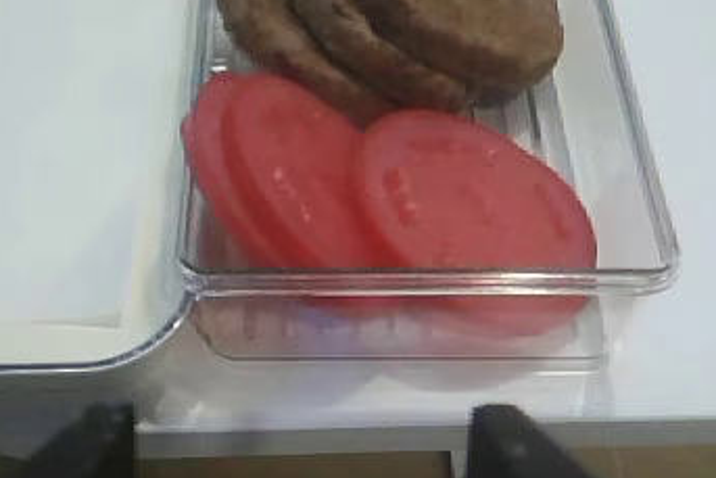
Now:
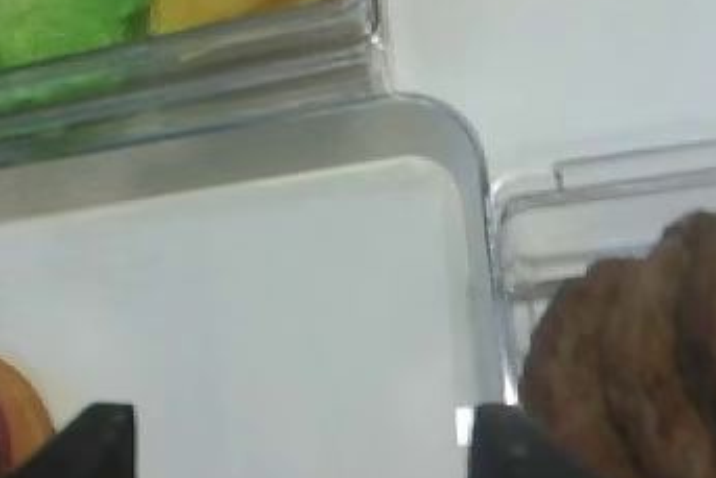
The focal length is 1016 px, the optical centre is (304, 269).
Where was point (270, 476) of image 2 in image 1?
out of view
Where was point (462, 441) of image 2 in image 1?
[171, 73]
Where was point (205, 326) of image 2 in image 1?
out of view
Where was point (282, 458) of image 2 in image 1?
[9, 75]
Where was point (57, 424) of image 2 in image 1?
out of view
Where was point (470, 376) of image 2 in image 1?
[181, 38]
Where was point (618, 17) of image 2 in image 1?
out of view
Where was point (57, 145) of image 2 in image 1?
out of view
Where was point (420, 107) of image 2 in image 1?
out of view
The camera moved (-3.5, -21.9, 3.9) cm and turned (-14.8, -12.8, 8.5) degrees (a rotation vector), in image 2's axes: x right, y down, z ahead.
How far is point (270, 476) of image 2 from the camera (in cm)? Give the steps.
Same point in image 1: out of view, so can't triangulate
Depth ~ 32.6 cm
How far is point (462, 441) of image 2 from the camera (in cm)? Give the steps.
Same point in image 1: (171, 73)
Lens distortion: small
Corrected for the turn = (171, 73) rotated by (14.8, 12.8, -8.5) degrees = (347, -211)
Disparity in y = -211 - 441 = -652 px
Pixels from centre = -211 - 269 = -480 px
Depth = (focal length * move down - pixels from centre * move ahead) / disparity = (1016 * (-21.9) - (-480) * 3.9) / (-652) = (-22250.4 - (-1872)) / (-652) = -20378.4 / (-652) = 31.3 cm
